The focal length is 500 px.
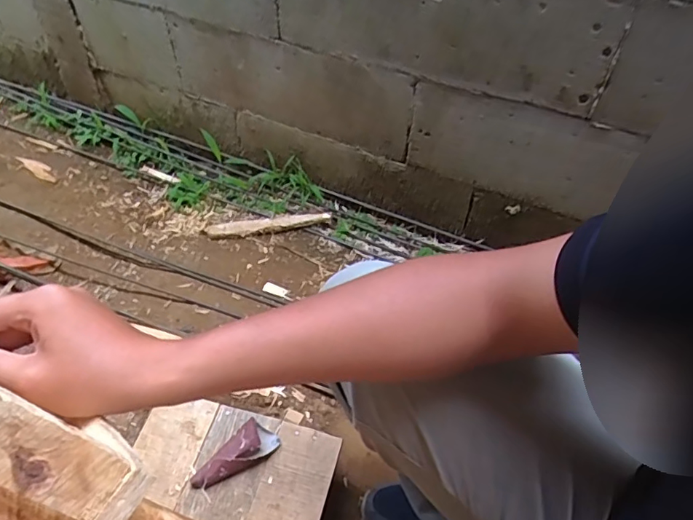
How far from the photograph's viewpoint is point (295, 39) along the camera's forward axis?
95.3 centimetres

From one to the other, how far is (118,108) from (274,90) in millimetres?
563

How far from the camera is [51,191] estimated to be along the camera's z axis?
4.145 feet

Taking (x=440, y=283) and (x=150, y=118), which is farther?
(x=150, y=118)

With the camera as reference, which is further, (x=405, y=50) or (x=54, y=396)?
(x=405, y=50)

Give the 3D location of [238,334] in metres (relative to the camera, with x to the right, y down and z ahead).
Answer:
(-0.072, 0.050, 0.331)

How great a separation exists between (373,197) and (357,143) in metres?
0.14

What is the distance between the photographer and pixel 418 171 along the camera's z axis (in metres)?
1.01

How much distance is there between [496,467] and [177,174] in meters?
1.14

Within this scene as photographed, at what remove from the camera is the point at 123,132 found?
1.39 m

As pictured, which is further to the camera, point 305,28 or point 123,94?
point 123,94

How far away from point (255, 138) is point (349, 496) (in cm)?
82.7

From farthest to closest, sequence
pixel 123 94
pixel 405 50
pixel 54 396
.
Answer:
pixel 123 94 → pixel 405 50 → pixel 54 396

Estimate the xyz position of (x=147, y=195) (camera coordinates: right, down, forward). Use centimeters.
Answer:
(-52.6, -17.0, 131.2)

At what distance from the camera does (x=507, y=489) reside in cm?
42.0

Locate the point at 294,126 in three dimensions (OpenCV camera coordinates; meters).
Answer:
(-0.117, -0.299, 1.112)

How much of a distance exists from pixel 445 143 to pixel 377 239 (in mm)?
277

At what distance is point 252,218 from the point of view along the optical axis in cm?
118.8

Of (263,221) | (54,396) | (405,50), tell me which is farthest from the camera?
(263,221)

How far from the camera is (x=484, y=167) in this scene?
36.82 inches

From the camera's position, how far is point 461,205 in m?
1.02

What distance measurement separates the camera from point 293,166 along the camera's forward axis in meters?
1.17

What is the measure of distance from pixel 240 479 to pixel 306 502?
90mm
